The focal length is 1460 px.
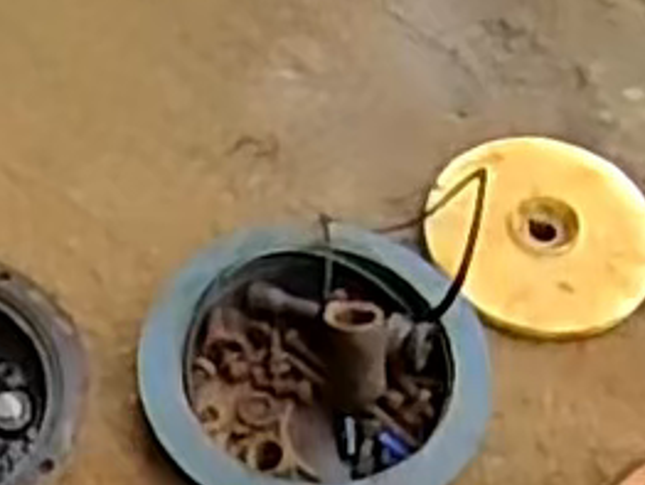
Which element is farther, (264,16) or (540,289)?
(264,16)

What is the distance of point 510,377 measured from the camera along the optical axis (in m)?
0.690

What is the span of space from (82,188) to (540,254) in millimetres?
230

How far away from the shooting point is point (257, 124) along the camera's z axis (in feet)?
2.516

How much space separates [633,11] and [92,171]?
325mm

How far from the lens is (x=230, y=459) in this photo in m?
0.613

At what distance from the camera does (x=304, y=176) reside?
0.748 meters

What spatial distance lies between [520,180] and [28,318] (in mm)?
259

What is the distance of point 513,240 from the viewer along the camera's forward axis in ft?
2.368

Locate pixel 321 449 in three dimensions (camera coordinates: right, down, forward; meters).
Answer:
(-0.001, 0.092, 0.650)

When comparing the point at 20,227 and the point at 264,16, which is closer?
the point at 20,227

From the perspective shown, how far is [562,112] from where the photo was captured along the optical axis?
2.590ft

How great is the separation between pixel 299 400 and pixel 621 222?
0.634 feet

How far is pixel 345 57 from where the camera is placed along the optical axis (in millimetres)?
800

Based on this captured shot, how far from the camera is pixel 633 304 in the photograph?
0.712m

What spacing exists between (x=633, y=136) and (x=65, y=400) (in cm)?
33.9

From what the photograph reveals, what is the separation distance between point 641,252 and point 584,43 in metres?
0.150

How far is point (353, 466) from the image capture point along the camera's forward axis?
64.6 centimetres

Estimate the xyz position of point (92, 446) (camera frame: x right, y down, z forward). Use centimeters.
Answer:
(-10.3, 9.1, 64.7)

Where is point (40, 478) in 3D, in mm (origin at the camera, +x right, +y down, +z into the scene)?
(-117, 98, 599)
